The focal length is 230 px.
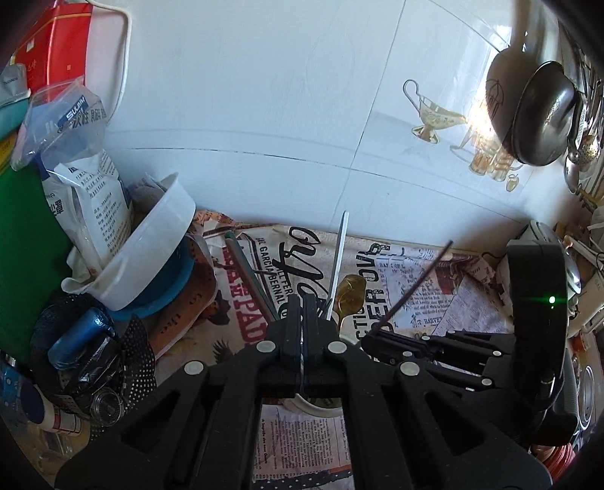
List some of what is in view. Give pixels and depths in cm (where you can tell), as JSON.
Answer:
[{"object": "dark pan", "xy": [540, 112]}, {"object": "white tub", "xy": [150, 256], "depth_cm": 18.0}, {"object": "cup", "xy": [321, 408], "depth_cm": 16.3}, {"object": "salt bag", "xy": [94, 196]}]

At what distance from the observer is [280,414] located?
22.2 centimetres

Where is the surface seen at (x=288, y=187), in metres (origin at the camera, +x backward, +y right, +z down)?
(-0.337, -0.020, -0.081)

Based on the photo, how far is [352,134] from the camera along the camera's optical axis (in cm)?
28.3

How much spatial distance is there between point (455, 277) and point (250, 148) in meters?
0.512

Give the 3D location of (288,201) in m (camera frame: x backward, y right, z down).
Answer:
(-0.354, -0.022, -0.063)

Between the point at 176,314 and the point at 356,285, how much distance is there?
0.224 metres

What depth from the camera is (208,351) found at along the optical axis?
258 millimetres

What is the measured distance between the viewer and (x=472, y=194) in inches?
14.04

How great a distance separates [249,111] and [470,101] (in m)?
0.323

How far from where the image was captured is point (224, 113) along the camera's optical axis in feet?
0.816

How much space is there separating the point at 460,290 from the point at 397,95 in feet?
1.415

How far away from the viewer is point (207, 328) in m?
0.280

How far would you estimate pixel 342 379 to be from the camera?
0.066 metres

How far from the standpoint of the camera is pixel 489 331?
0.359 metres

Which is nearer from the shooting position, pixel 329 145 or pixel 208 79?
pixel 208 79

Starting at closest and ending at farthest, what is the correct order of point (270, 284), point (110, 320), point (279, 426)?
point (110, 320), point (279, 426), point (270, 284)

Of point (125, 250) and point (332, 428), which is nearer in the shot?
point (125, 250)
